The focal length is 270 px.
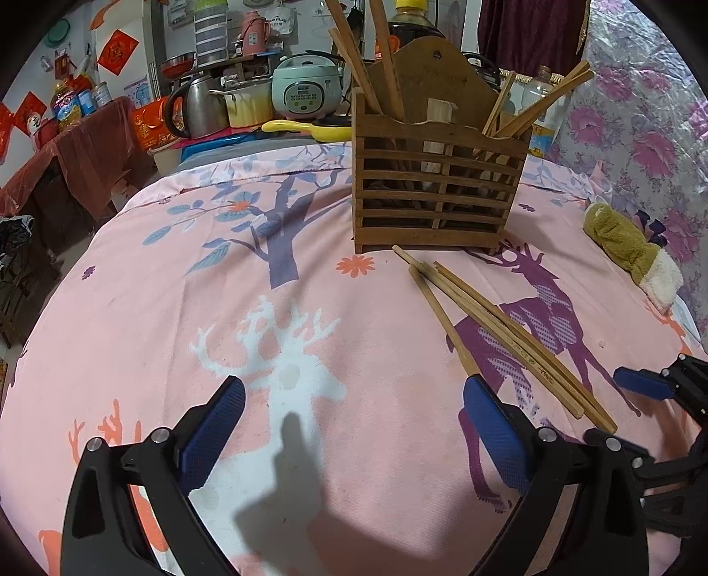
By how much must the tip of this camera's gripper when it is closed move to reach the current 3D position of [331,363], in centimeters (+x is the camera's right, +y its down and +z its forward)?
(-1.4, 0.2, 2.8)

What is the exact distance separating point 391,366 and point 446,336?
45 mm

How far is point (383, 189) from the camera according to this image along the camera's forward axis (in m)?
0.20

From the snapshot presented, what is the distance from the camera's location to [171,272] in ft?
0.69

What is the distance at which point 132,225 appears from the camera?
0.924ft

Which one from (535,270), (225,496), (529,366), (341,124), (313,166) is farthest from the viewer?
(341,124)

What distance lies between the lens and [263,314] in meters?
0.18

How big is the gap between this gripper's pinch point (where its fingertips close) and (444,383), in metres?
0.06

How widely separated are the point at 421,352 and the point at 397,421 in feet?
0.16

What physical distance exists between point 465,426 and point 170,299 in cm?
23.2

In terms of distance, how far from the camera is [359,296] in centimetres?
19.6

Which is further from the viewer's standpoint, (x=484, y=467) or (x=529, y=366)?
(x=529, y=366)

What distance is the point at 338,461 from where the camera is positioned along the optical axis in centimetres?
11.9

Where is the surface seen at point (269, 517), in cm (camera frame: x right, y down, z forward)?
(-4.1, 10.4, 9.6)

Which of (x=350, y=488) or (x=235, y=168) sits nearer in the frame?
(x=350, y=488)

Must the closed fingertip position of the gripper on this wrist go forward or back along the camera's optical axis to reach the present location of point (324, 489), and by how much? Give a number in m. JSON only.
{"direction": "back", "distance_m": 0.022}

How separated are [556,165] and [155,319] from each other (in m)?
0.78

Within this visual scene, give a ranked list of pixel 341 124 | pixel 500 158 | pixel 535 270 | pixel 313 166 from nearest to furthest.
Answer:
pixel 500 158
pixel 535 270
pixel 313 166
pixel 341 124

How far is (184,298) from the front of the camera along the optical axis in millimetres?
188

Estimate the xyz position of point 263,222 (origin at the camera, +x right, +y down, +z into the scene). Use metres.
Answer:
(-0.092, -0.079, 0.256)

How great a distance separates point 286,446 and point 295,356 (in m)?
0.06

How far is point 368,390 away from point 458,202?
0.16 metres

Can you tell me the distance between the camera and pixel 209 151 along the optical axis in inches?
22.38

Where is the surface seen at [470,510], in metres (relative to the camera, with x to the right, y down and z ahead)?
(0.058, 0.106, 0.099)

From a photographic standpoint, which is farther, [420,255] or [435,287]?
[420,255]

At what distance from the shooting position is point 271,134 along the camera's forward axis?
1.960 feet

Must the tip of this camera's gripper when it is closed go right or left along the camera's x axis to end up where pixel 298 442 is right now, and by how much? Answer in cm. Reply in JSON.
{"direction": "left", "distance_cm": 2.9}
